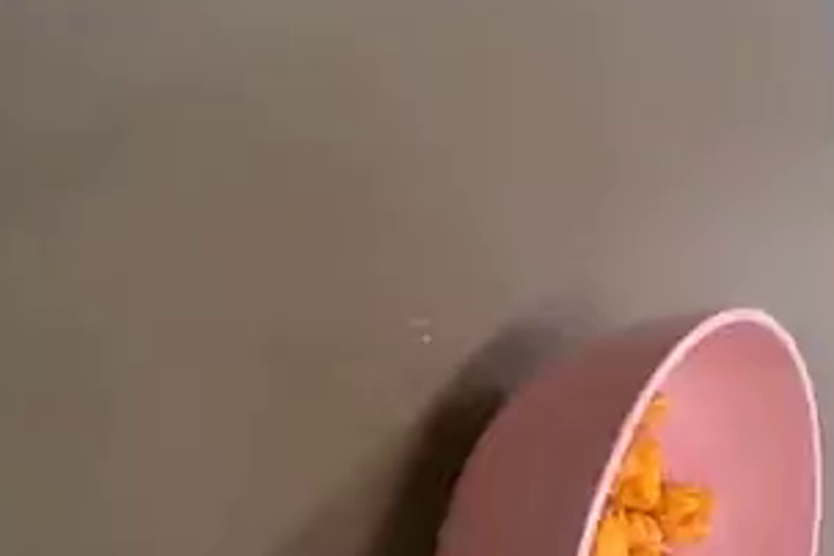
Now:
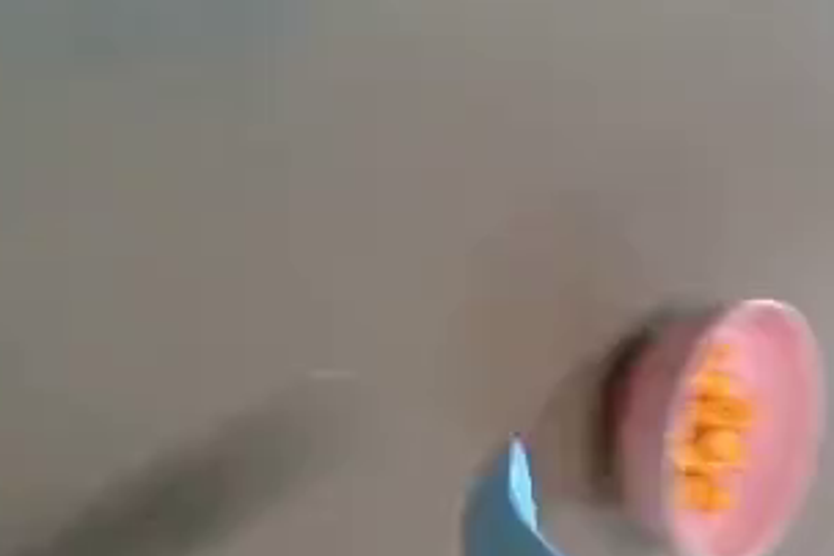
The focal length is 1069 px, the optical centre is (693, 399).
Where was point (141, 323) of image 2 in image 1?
out of view
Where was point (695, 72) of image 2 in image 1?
out of view
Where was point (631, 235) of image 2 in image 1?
[426, 185]
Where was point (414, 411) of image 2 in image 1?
out of view
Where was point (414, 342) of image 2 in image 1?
out of view
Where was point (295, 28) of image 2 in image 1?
out of view
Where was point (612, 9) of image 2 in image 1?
out of view
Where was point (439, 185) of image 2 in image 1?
out of view
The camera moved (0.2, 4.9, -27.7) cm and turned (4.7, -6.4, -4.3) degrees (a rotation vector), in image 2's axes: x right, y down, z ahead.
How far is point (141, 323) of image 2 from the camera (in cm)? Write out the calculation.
In image 1: out of view, so can't triangulate
Depth by eye ~ 30.8 cm
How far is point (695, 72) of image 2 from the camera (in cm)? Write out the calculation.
In image 1: out of view, so can't triangulate
Depth by eye ~ 53.5 cm
